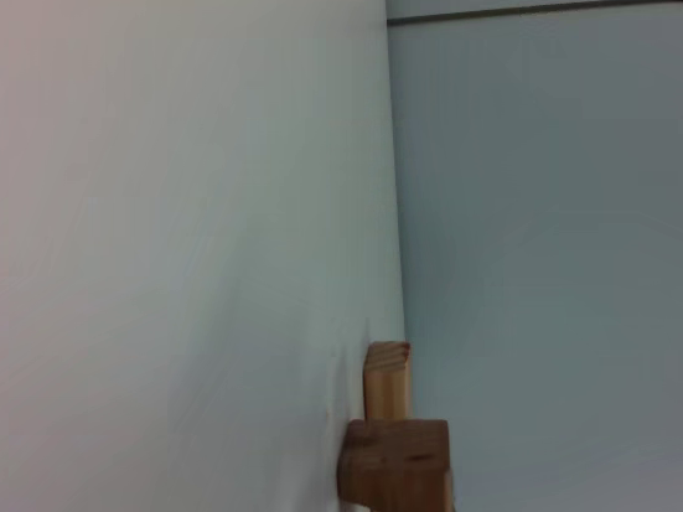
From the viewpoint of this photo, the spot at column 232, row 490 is 108 millimetres away.
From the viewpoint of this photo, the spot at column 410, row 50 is 443 millimetres away.
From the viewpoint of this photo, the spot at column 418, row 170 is 476 millimetres away.
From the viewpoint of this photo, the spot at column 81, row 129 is 66 millimetres away.
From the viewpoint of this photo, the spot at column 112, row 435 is 71 millimetres away.
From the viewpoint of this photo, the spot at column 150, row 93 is 83 millimetres away.
